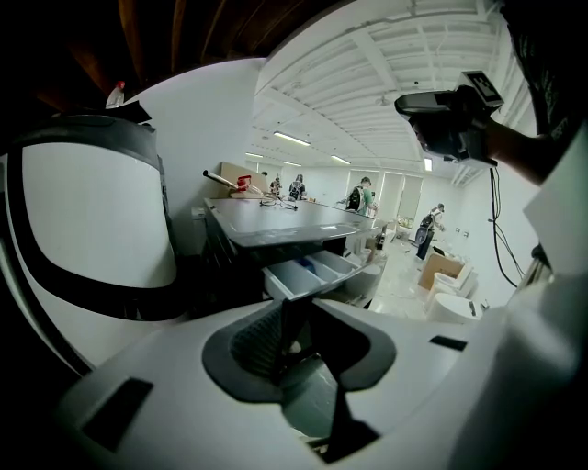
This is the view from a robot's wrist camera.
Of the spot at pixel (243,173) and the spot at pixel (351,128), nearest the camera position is the spot at pixel (243,173).
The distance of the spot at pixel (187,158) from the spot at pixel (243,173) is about 2 ft.
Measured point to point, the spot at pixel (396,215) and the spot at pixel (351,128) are 13 ft apart.
